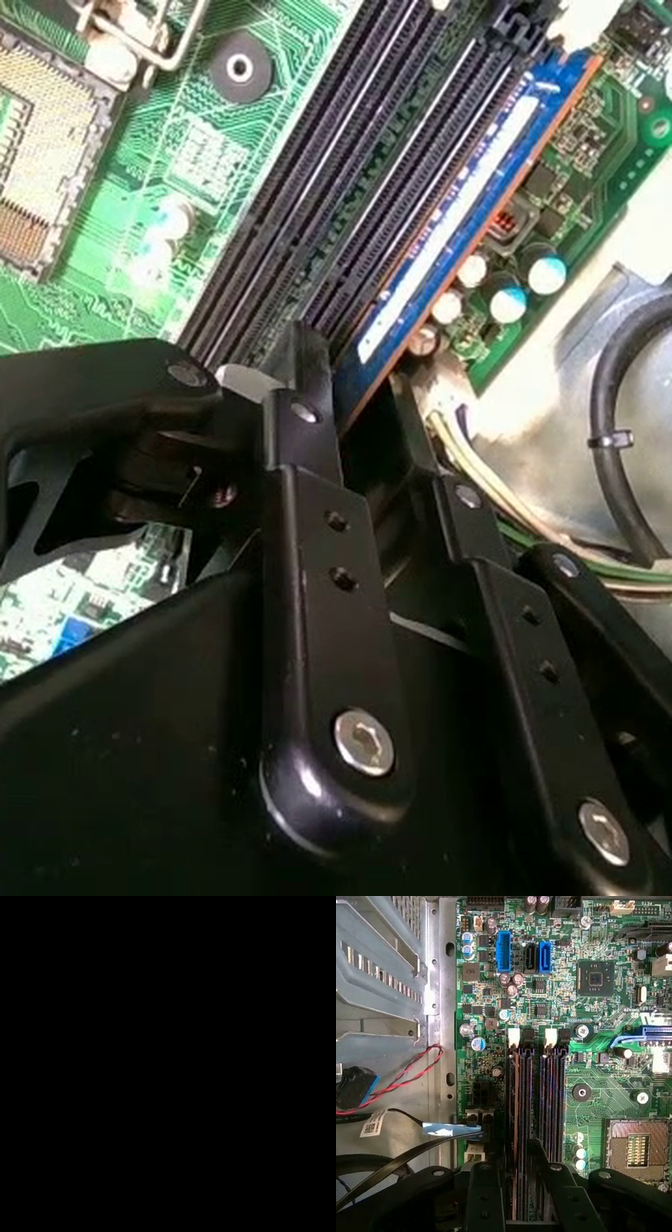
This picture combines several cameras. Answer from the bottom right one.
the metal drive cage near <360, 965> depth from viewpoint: 3 in.
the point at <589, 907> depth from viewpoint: 7 in.
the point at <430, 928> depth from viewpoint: 7 in.
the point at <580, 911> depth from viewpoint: 6 in.
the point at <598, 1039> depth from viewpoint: 7 in.
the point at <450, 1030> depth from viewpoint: 7 in.
